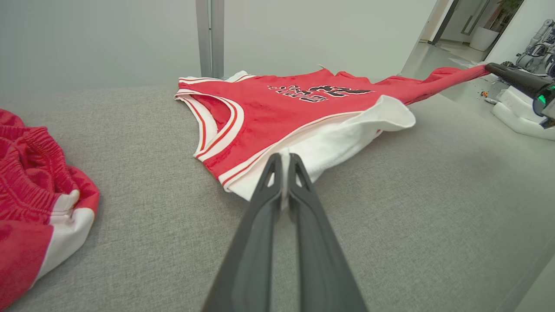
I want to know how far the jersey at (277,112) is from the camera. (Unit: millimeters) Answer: It's roughly 300 millimeters from the lens.
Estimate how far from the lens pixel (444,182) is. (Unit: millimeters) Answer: About 288 millimeters.
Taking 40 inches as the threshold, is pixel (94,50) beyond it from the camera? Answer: No
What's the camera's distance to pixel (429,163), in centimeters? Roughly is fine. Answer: 31 centimeters.
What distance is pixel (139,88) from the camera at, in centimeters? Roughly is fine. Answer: About 36 centimeters.
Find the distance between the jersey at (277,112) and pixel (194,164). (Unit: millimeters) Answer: They're about 133 millimeters apart.
